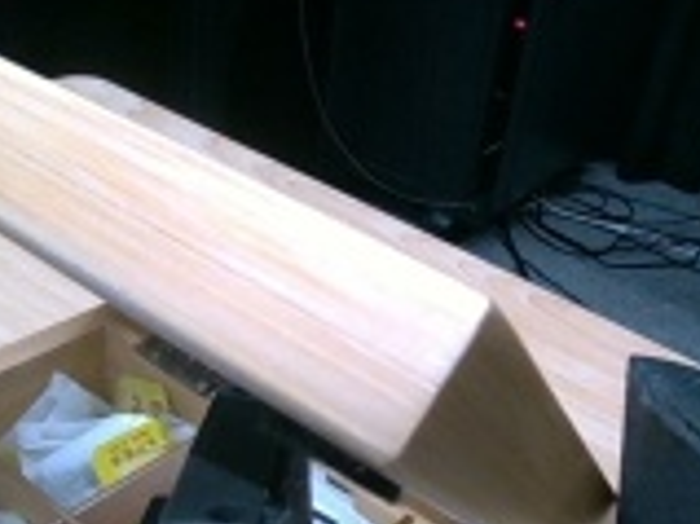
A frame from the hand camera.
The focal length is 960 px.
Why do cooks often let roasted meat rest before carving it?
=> Resting helps the meat hold on to more of its juices when it is cut.
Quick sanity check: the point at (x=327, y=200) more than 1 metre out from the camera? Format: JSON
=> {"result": false}
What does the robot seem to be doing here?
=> It seems to be opening or closing the lid of a wooden box, though a single photo doesn't show which.
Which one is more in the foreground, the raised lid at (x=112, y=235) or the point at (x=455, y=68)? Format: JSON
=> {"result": "raised lid at (x=112, y=235)"}
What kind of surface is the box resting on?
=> A light wooden tabletop.
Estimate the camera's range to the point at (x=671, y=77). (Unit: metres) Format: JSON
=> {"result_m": 2.29}
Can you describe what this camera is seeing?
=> A pale wooden box with compartments sits in the foreground, with its lid tilted up and some white and yellow items inside. Black gripper parts show near the bottom edge. Behind it the scene is dark, with black equipment and loose cables on the floor.
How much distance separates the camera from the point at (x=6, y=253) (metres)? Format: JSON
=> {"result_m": 0.52}
